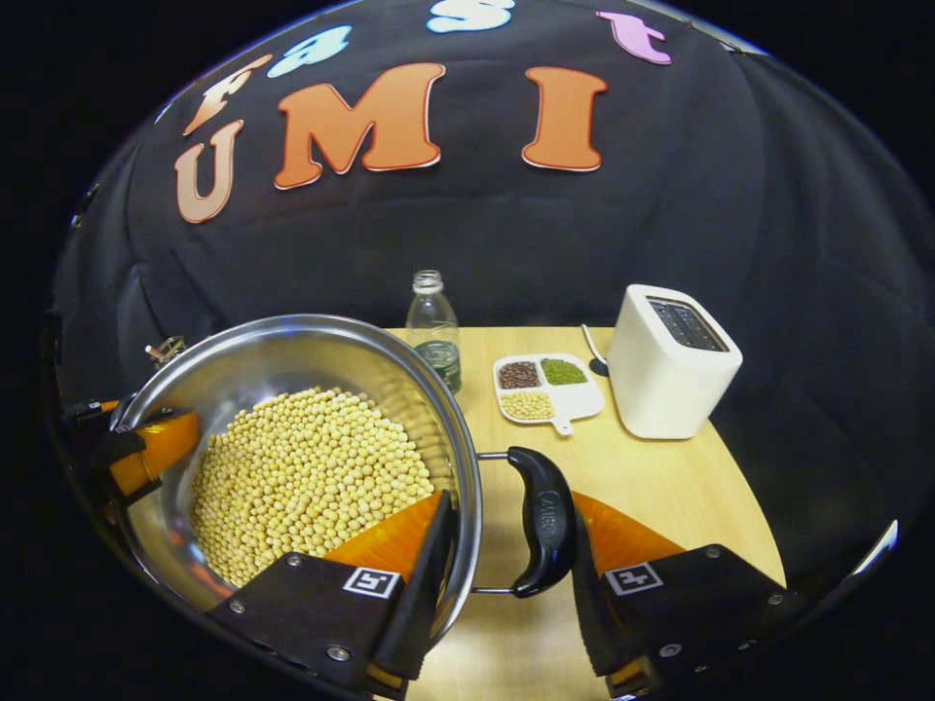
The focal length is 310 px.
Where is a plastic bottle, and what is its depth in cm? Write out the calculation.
Pixel: (432, 319)
Edge pixels: (407, 333), (458, 330)
Span in the image = sqrt((458 - 407)^2 + (333 - 330)^2) = 51 px
Real span: about 5.4 cm
Distance = focal length * real span / span in the image = 310 * 5.4 / 51 = 32.8 cm
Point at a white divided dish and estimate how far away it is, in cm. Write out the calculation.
Pixel: (576, 400)
Edge pixels: (496, 394), (601, 394)
Span in the image = 601 - 496 = 105 px
Real span: about 15.5 cm
Distance = focal length * real span / span in the image = 310 * 15.5 / 105 = 45.8 cm
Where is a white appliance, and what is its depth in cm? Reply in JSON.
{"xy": [675, 356], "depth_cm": 29.5}
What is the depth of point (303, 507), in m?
0.150
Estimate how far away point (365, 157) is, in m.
0.412
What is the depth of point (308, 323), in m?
0.191
